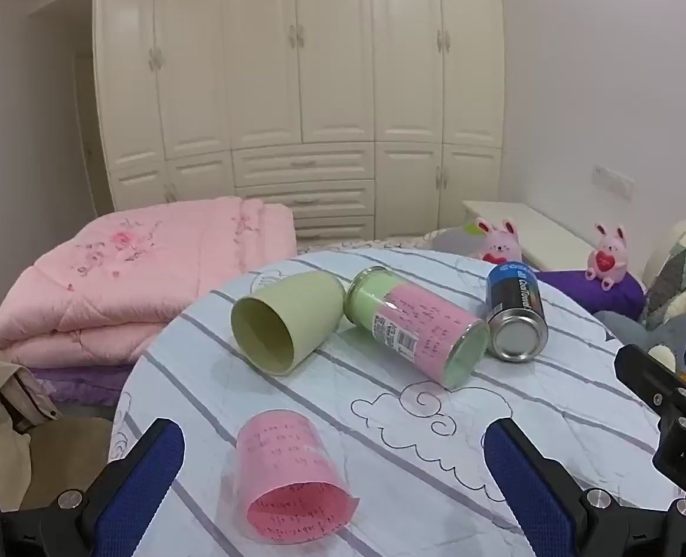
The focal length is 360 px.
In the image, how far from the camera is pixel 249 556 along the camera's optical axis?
0.164 m

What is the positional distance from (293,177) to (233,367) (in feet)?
5.883

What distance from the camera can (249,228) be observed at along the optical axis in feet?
4.247

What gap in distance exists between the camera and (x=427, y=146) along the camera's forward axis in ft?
6.472

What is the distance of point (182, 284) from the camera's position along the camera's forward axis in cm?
85.3

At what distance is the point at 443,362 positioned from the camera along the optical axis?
27.7 cm

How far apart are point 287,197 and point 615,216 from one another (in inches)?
65.59

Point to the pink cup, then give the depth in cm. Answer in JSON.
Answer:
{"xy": [290, 478], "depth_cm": 16.3}

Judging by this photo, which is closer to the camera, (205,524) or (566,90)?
(205,524)

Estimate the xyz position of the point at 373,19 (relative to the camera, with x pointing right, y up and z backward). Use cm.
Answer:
(17.7, 141.9, -160.6)

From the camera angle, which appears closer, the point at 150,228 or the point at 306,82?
the point at 150,228

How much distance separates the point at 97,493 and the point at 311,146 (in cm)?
202.2

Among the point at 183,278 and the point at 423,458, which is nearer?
the point at 423,458

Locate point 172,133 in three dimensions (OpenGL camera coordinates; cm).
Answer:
(-94.8, 84.7, -178.4)

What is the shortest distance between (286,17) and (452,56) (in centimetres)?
92.9

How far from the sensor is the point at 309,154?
194.1cm

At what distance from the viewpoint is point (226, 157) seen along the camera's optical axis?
1.891 metres

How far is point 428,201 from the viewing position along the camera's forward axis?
2123mm
